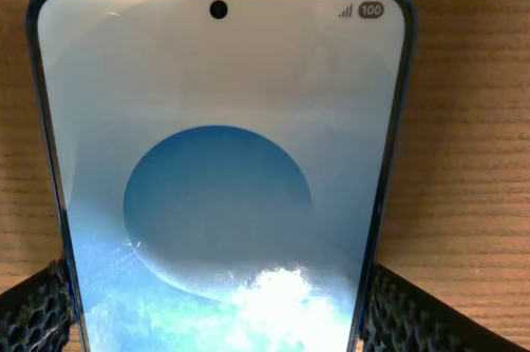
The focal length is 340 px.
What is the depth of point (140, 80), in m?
0.068
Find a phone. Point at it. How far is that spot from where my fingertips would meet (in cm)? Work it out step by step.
Where the fingertips would meet: at (214, 283), depth ≈ 9.5 cm
Phone: at (221, 82), depth ≈ 6.8 cm
Forward = object depth - fingertip depth = 6.8 - 9.5 = -2.7 cm
Right of the fingertips ≈ 0.2 cm
Down from the fingertips ≈ -5.0 cm
Distance = sqrt(forward^2 + right^2 + down^2) = sqrt((-2.7)^2 + 0.2^2 + (-5.0)^2) = 5.7 cm
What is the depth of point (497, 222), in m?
0.088
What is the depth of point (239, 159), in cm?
7.4
